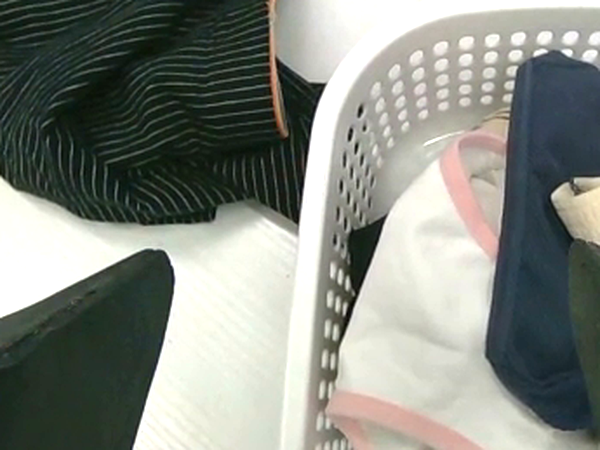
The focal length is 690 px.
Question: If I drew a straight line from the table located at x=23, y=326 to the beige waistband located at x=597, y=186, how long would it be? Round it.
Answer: 0.19 meters

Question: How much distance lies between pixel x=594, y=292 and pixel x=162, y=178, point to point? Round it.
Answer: 0.25 meters

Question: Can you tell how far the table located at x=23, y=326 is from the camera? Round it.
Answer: 0.11 meters

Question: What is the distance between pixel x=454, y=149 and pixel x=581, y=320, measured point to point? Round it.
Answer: 0.12 meters

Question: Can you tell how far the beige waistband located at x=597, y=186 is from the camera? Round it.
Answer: 0.23 meters

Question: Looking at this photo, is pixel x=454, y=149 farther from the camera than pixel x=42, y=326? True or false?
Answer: true

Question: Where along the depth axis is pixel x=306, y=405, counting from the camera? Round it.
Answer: 0.26 meters

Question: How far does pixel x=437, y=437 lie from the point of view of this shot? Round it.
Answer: 0.23 meters

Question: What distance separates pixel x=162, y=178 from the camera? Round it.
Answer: 0.34 meters

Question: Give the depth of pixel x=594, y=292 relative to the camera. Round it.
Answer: 0.12 meters

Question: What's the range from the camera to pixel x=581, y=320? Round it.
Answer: 0.13 meters

